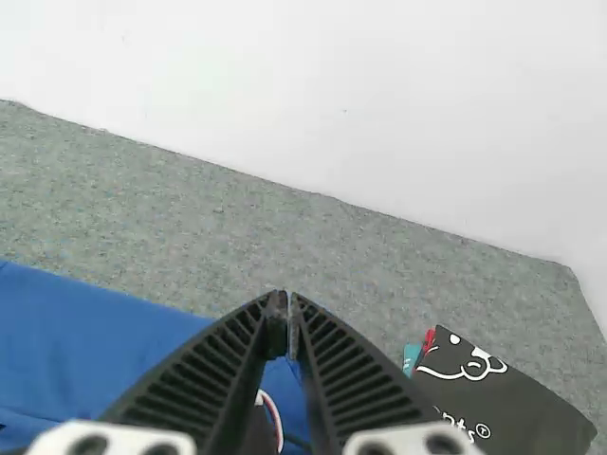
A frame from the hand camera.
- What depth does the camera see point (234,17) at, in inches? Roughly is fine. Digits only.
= 18
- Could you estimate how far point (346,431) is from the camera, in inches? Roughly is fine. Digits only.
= 3
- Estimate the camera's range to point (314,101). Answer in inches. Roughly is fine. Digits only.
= 20
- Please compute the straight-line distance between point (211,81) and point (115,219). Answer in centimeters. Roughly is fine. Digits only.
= 20
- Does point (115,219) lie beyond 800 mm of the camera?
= nope
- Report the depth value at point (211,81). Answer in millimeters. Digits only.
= 508
